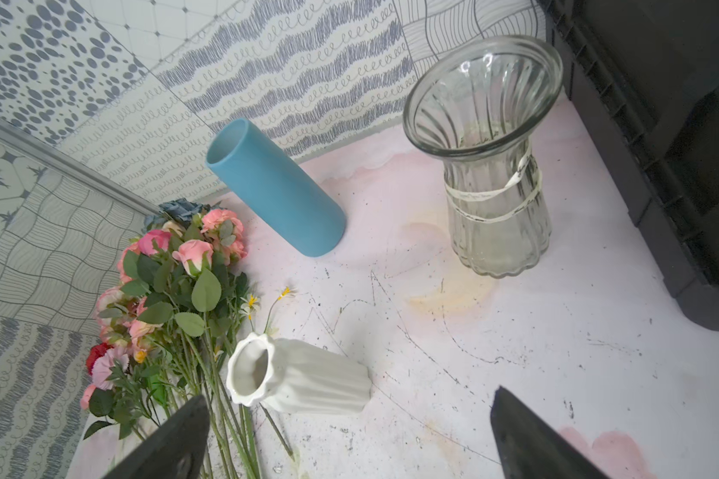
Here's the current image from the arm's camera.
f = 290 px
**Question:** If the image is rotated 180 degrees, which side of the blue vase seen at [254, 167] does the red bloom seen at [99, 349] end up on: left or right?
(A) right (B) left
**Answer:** (A) right

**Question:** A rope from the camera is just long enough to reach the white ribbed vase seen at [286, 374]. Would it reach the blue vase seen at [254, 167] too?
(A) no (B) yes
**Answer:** (A) no

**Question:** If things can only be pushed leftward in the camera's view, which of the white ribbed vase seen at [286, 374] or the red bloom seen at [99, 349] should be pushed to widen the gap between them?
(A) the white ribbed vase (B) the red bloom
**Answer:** (B) the red bloom

